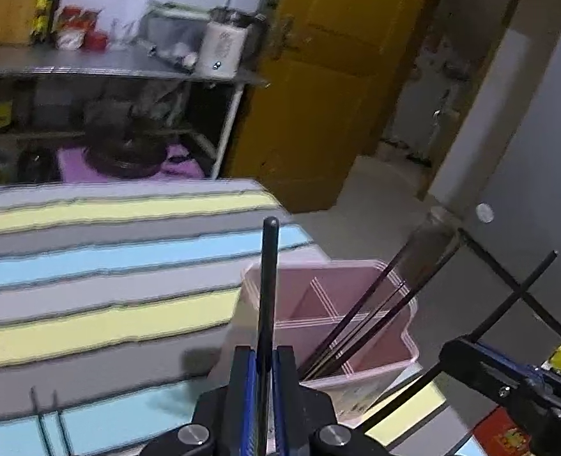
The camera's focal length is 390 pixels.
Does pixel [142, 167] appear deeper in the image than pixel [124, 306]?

yes

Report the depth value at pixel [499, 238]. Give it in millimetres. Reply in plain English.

Somewhere near 1032 millimeters.

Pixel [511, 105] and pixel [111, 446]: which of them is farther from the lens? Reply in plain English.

Pixel [511, 105], by depth.

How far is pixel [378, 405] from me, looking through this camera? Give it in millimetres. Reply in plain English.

It's roughly 395 millimeters from the lens.

